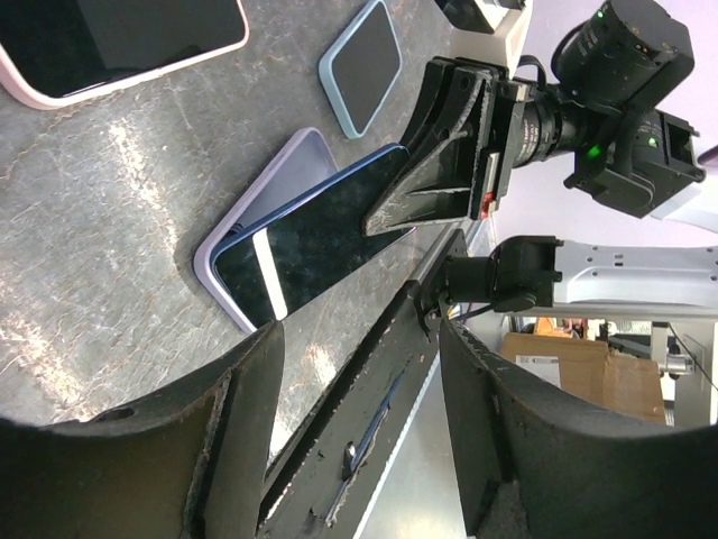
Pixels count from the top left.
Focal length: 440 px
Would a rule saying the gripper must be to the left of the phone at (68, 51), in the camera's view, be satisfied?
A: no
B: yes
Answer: A
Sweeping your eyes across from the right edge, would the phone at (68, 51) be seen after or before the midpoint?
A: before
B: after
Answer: B
